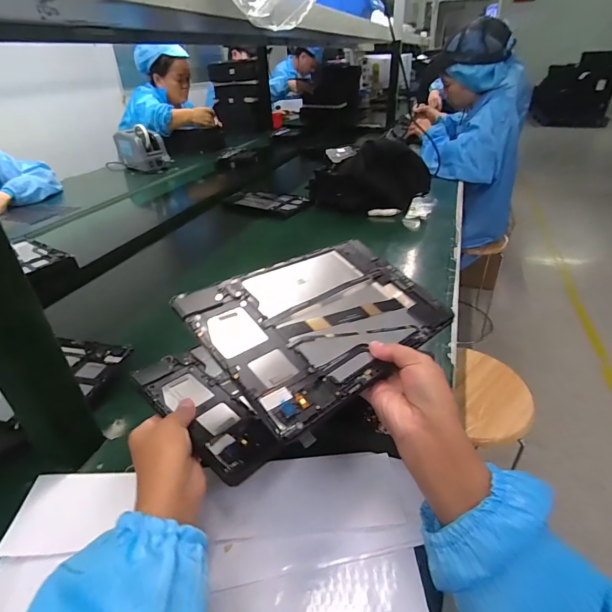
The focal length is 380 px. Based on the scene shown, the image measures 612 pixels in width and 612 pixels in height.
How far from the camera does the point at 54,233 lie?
1.026 meters

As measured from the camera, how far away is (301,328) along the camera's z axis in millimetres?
331

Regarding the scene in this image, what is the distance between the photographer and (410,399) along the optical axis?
28.2cm

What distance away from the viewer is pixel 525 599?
0.745 ft

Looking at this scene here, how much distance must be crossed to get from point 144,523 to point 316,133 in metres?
1.963

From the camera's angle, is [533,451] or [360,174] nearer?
[360,174]

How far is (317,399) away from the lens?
0.279m

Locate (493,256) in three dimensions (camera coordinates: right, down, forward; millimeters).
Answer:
(772, -203, 1572)

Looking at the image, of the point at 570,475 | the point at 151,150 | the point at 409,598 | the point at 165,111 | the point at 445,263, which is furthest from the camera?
the point at 165,111

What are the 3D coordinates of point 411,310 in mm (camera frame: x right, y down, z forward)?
(108, 5, 389)

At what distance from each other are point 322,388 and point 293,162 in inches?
72.75

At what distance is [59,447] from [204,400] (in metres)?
0.149

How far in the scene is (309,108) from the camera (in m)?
2.089

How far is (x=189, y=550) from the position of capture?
0.786 ft

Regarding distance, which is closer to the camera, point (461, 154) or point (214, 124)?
point (461, 154)

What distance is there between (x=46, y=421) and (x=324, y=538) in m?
0.268

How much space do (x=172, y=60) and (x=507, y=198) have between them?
4.874 ft

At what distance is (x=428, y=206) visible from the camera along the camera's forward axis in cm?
120.8

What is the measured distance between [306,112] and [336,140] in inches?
16.96

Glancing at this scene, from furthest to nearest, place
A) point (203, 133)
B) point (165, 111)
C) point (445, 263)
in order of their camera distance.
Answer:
1. point (203, 133)
2. point (165, 111)
3. point (445, 263)

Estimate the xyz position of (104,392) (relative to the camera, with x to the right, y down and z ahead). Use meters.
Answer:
(-0.245, 0.105, 0.463)

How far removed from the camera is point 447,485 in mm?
261

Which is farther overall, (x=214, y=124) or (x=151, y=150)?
(x=214, y=124)
